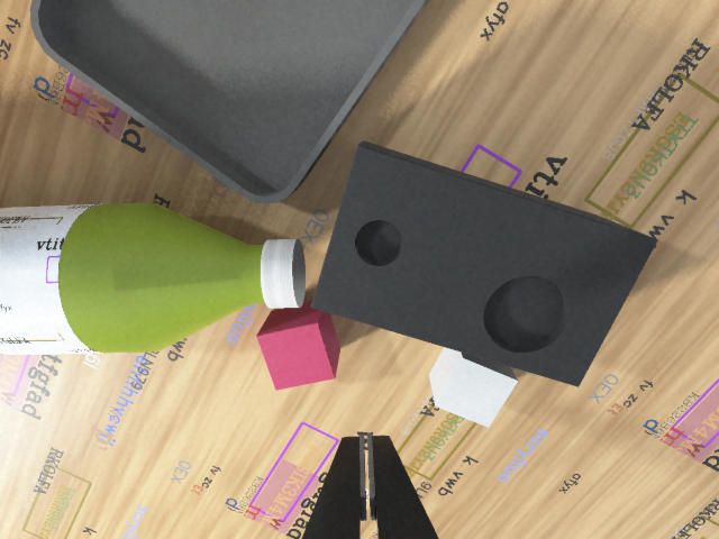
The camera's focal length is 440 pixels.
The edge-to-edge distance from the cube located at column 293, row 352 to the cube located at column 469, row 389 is 2.0in.
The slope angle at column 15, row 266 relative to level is 27°.
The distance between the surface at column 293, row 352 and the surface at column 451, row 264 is 3.4in.
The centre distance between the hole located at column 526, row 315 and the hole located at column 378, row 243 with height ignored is 2.6in.
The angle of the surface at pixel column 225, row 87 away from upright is 90°.
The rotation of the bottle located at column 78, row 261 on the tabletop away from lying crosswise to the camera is 3°.
